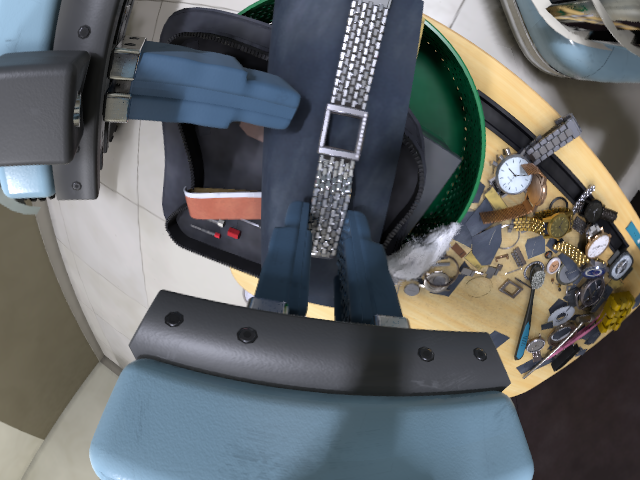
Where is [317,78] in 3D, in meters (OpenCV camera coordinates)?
(-0.001, -0.083, 0.129)

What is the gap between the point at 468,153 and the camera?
203 mm

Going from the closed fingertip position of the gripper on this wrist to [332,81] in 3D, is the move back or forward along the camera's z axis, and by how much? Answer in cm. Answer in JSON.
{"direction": "back", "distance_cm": 2.4}

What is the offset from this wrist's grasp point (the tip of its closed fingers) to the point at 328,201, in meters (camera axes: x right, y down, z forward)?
(0.002, -0.013, -0.011)

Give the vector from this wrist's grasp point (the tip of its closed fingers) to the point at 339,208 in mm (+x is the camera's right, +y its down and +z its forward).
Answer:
(8, -10, -9)

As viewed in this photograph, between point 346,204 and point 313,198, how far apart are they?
17mm

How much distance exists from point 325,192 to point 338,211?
0.012 metres

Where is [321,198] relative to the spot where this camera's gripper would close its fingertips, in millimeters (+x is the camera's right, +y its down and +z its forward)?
(-1, -15, -12)

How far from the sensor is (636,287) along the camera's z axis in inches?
8.80

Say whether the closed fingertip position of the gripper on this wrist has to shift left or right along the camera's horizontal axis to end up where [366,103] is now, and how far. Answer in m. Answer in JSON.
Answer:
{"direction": "right", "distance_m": 0.022}

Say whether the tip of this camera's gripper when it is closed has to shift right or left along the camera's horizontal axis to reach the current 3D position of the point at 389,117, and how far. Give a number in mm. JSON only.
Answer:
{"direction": "right", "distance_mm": 35}

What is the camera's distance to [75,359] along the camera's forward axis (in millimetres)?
1591

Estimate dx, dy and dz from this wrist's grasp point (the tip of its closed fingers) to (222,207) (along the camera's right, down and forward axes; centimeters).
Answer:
(-7.6, -1.8, 5.0)

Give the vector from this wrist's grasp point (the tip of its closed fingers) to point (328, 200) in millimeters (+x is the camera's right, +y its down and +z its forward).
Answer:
(2, -14, -11)

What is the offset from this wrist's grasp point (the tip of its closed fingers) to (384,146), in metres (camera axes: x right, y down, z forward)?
(0.034, -0.046, -0.004)

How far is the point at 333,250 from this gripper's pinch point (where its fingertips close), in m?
0.014

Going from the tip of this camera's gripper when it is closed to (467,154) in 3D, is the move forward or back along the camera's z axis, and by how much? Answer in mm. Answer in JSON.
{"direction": "forward", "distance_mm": 52}

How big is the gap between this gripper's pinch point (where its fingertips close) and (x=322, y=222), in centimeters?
0.5

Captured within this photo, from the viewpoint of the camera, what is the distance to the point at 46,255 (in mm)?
1065
